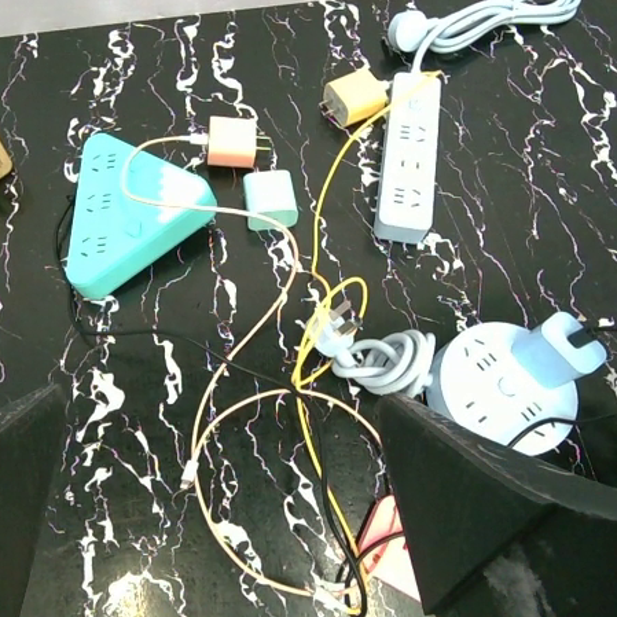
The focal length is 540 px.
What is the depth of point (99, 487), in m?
0.391
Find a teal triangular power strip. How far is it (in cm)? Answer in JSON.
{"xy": [121, 234], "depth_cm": 42.7}
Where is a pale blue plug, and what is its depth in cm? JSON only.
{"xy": [542, 351], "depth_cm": 36.4}
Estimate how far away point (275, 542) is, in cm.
37.5
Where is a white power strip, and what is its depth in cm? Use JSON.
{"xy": [404, 209], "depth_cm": 44.6}
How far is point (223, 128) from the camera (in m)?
0.478
